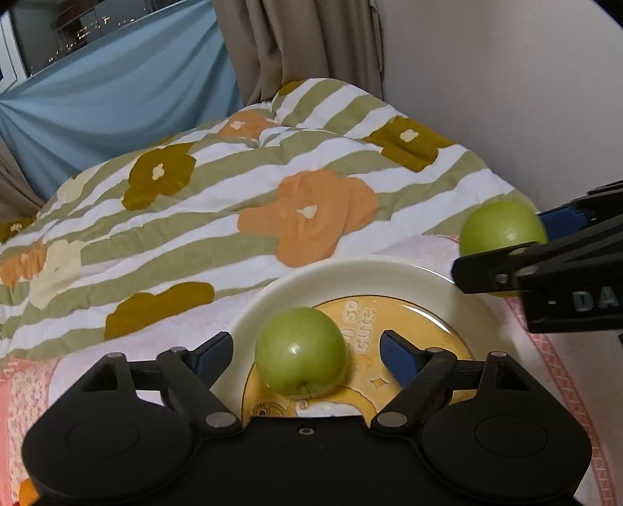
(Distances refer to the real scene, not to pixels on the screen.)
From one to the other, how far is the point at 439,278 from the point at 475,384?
0.370 ft

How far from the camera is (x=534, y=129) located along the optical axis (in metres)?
0.54

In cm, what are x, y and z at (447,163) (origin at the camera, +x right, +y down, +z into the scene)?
(31.4, -24.1, 56.7)

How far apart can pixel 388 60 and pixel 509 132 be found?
25.25 inches

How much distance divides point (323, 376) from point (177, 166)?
72.2cm

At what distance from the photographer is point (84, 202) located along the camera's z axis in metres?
0.75

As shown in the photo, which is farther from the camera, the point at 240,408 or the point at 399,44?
the point at 399,44

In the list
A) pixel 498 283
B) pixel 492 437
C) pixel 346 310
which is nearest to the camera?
pixel 492 437

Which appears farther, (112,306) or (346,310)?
(112,306)

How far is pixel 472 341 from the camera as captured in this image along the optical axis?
175mm

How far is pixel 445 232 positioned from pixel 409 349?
428 mm

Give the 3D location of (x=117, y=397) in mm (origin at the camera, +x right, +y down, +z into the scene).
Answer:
(-52, 35, 61)

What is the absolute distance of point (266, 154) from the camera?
663 millimetres

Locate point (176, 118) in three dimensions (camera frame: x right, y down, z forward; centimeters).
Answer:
(-58.9, -68.6, 109.2)

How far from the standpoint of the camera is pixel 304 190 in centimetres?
60.7

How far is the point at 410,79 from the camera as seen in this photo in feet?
3.02

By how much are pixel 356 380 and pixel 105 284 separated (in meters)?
0.61

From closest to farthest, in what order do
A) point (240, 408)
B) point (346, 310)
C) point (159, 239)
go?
point (240, 408) → point (346, 310) → point (159, 239)

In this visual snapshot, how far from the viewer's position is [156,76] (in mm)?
916

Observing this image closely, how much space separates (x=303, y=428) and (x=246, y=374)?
5.42 inches

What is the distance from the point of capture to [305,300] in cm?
21.4

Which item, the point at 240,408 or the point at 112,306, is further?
the point at 112,306

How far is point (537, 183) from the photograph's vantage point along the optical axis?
2.007ft
